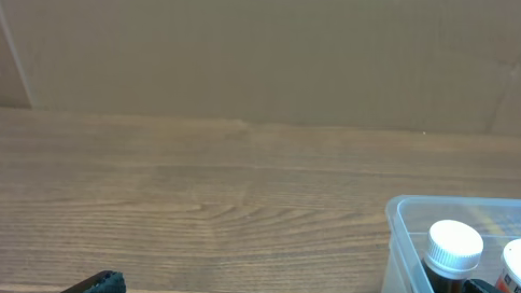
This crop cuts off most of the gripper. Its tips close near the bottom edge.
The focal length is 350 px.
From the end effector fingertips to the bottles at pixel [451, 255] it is 5.2 in.
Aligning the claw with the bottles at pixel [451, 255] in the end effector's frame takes 3.5 in to the right and 2.2 in down.
